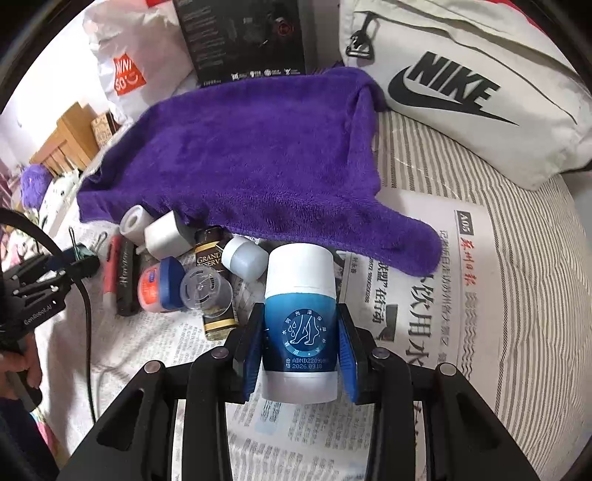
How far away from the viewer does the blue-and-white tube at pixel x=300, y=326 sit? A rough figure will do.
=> 9 cm.
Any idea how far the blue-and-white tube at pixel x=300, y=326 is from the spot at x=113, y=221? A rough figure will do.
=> 24 cm.
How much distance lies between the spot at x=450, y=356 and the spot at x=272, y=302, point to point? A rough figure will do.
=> 11 cm.
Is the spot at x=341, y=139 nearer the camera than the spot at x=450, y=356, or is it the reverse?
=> The spot at x=450, y=356.
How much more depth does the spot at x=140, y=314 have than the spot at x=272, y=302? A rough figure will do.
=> 4 cm.
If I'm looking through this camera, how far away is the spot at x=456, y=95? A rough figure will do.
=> 15 cm.
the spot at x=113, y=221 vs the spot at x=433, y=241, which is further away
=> The spot at x=113, y=221.
